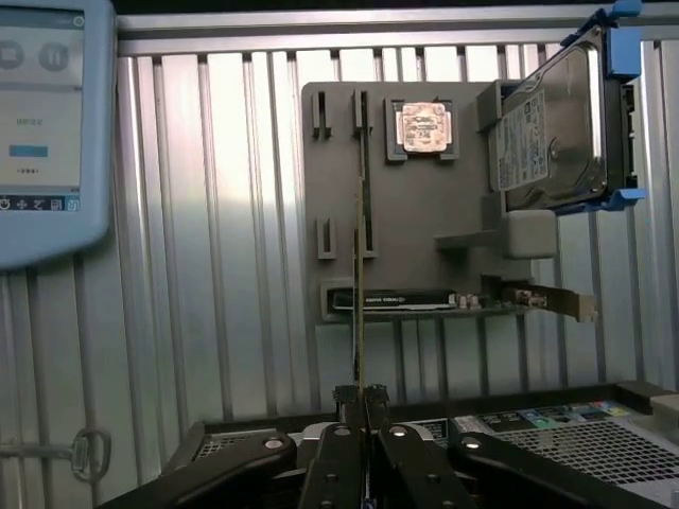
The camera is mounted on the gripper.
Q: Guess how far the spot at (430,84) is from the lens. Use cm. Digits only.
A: 38.1
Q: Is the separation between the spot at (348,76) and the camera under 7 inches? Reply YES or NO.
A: NO.
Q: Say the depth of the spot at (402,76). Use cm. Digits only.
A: 38.5
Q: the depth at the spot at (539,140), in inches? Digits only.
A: 11.6
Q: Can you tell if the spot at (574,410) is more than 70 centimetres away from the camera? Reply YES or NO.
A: NO.
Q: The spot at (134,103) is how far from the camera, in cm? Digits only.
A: 36.7
